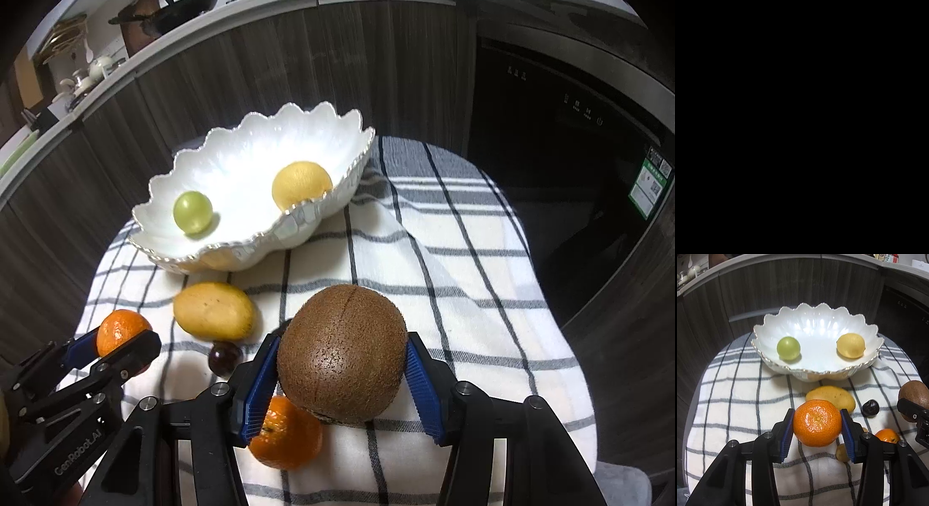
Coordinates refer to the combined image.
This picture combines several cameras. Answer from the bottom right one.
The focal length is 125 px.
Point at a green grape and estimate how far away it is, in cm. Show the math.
Pixel: (788, 348)
Opposite edges: (776, 350), (800, 348)
Apparent span = √((800 - 776)² + (350 - 348)²) = 24 px
Real span ≈ 4.7 cm
Distance from the camera = focal length × real span / apparent span = 125 × 4.7 / 24 = 24.5 cm
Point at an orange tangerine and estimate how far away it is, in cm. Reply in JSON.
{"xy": [817, 422], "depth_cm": 9.5}
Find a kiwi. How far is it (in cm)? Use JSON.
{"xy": [915, 396], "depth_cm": 11.8}
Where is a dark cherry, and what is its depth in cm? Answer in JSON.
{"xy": [869, 408], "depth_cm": 18.5}
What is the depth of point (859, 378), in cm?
24.6
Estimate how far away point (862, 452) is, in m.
0.062
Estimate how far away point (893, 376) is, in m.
0.250
